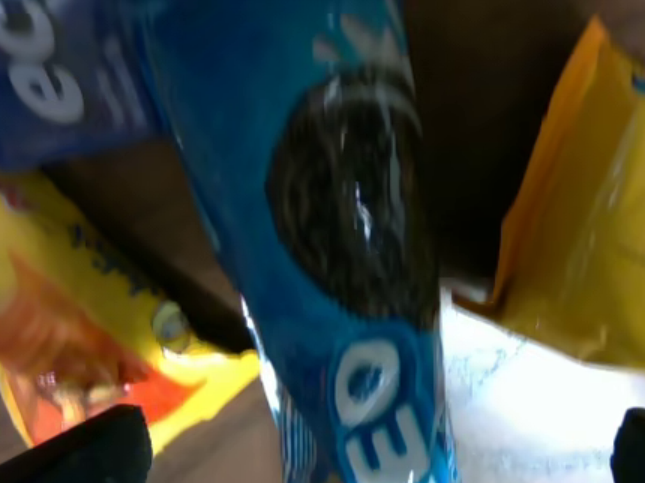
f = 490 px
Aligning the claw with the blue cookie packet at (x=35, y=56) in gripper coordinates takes 6 cm to the left and 7 cm up.
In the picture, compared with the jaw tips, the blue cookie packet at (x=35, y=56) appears higher.
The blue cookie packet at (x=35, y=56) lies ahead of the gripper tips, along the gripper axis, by 2 cm.
